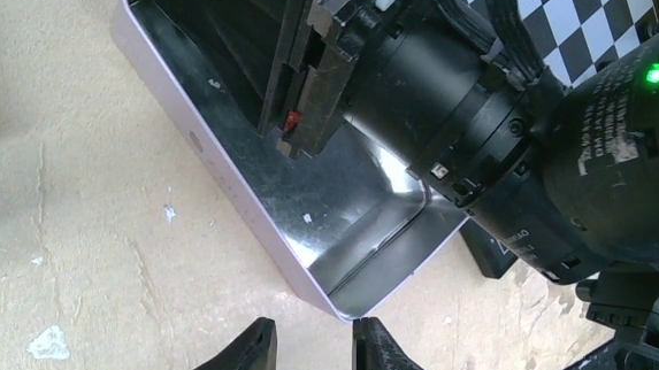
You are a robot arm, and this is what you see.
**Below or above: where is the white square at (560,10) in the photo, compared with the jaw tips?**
Above

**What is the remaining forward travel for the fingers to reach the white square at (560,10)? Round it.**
11in

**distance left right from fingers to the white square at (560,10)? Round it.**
Right: 7in

